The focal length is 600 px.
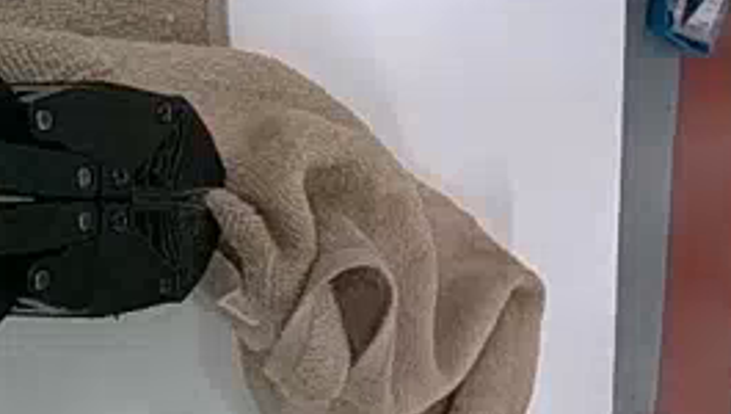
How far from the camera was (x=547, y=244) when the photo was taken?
1.300 ft

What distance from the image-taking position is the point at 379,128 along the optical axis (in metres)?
0.302

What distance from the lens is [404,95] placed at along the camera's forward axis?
0.305m

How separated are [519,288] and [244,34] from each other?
7.27 inches

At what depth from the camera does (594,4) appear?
37.9cm

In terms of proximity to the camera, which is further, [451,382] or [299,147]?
[451,382]

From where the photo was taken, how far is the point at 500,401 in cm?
31.9

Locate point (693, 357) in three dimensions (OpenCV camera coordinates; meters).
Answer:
(1.428, 0.657, 2.468)

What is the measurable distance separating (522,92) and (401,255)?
15.5cm

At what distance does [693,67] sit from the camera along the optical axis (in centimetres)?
205.4

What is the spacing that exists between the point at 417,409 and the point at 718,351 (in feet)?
9.496

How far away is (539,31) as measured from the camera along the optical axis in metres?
0.354

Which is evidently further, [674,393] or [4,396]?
[674,393]

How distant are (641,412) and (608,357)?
2.136 m

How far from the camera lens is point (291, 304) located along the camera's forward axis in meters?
0.226

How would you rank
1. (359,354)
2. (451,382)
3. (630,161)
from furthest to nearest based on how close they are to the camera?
(630,161) → (451,382) → (359,354)

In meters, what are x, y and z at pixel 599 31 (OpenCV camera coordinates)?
(0.159, -0.119, 0.388)

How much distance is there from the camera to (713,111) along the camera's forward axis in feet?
7.198

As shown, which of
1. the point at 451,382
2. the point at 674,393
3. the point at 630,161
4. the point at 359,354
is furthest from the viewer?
the point at 674,393

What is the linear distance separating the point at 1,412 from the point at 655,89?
207.8 cm

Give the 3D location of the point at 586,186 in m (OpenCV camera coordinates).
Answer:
(0.156, -0.015, 0.409)
